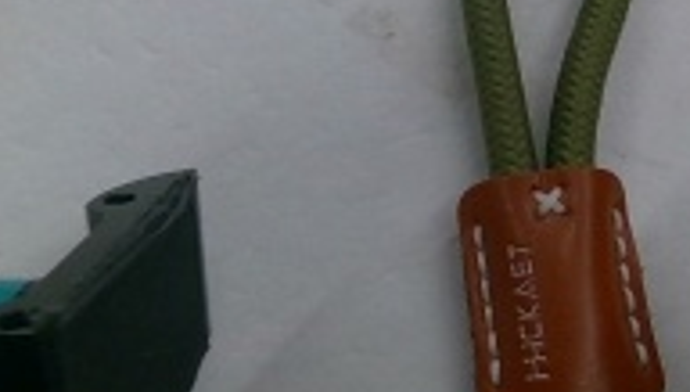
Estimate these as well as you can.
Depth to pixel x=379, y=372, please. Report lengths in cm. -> That's 11.4 cm.
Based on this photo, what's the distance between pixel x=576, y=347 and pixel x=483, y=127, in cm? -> My estimate is 3.7 cm.
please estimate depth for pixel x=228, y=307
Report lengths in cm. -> Around 11.8 cm.
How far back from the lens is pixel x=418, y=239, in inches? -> That's 4.7 in.
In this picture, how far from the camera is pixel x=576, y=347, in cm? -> Approximately 9.9 cm.
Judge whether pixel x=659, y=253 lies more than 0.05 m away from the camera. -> yes
